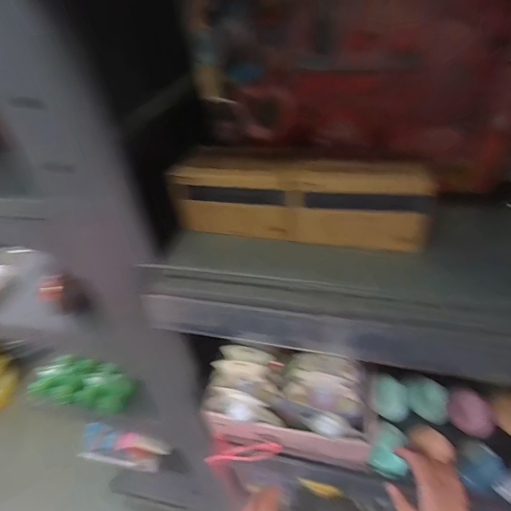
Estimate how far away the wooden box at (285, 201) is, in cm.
41.3
